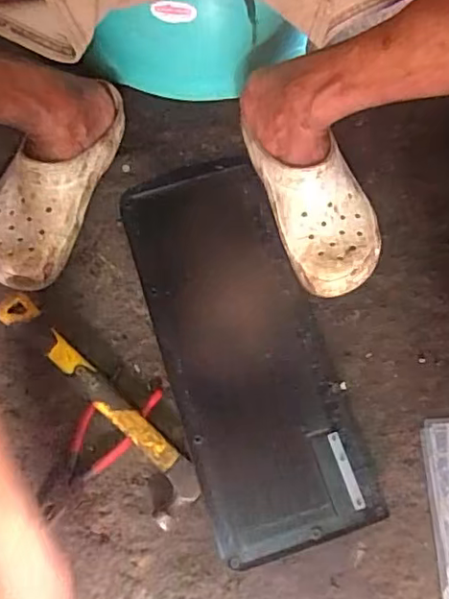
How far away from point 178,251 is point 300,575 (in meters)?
0.362

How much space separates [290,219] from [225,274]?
9.6 cm

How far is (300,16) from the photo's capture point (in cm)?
50.1

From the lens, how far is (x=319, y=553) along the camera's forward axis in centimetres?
55.5

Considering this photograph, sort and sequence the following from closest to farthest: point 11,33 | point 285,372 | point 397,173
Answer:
point 11,33, point 285,372, point 397,173

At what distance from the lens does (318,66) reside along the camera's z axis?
0.549 metres

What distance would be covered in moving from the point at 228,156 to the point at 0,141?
28.7 centimetres

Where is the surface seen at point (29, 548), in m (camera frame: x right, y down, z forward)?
(-0.132, 0.168, 0.394)

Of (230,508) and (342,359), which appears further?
(342,359)

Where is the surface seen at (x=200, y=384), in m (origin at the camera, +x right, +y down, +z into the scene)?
(-0.024, 0.089, 0.607)

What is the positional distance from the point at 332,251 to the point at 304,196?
0.065 metres

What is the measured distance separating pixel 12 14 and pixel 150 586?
52.2 cm

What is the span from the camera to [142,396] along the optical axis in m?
0.618

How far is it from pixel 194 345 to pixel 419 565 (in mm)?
311

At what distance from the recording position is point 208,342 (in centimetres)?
62.6

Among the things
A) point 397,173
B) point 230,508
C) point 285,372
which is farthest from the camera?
point 397,173

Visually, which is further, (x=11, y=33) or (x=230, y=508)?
(x=230, y=508)

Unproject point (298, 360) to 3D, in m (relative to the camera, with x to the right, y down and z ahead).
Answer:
(0.080, 0.065, 0.616)

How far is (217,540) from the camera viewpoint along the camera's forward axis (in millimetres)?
541

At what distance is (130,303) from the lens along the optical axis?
0.650 m

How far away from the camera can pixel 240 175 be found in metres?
0.703

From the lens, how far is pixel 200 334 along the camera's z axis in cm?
63.0

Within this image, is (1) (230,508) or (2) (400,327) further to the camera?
(2) (400,327)
